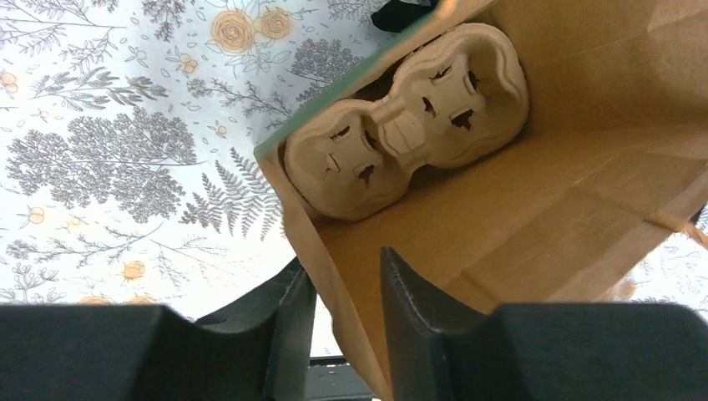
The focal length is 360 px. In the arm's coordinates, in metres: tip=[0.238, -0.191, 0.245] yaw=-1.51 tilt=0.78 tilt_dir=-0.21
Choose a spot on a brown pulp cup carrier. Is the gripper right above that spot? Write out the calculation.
Brown pulp cup carrier: pixel (409, 125)
Spot straight below the gripper: (301, 199)
Error right in the picture ≈ 0.088 m
Error up in the picture ≈ 0.065 m
Picture right, in the arm's axes = (cos(yaw), sin(yaw)) = (cos(-1.51), sin(-1.51)) = (0.061, -0.998)
Picture up, in the arm's axes = (-sin(yaw), cos(yaw)) = (0.998, 0.061)
Move = error right × picture right + error up × picture up = 0.088 × (0.061, -0.998) + 0.065 × (0.998, 0.061) = (0.070, -0.084) m
Goal = tip + move = (0.238, -0.191) + (0.070, -0.084) = (0.308, -0.275) m
Length of the move = √(0.070² + (-0.084)²) = 0.109 m
Lined up (within 0.02 m)? 0.109 ≥ 0.02, so no
